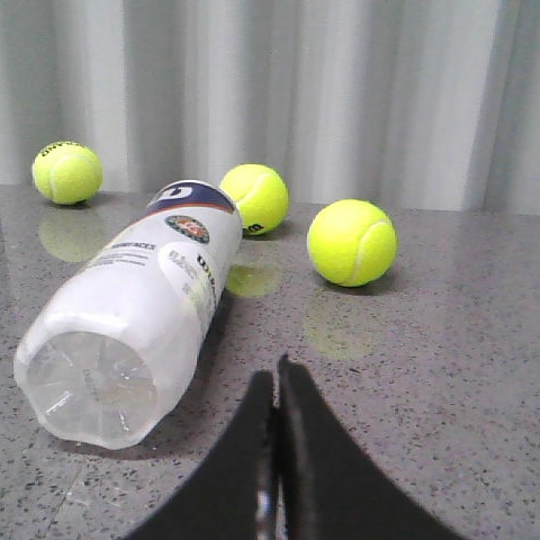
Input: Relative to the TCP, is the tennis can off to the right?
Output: no
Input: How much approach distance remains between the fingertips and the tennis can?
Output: 10.2 cm.
